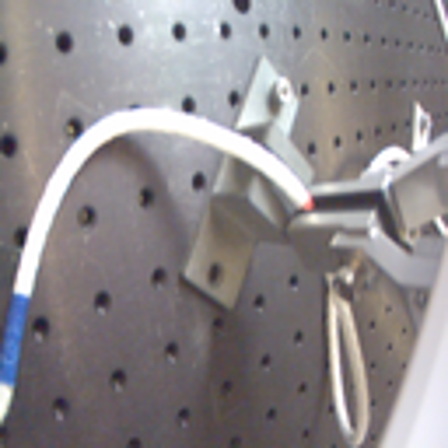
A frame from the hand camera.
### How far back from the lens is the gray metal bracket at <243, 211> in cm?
14.6

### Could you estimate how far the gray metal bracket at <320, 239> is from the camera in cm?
12.2

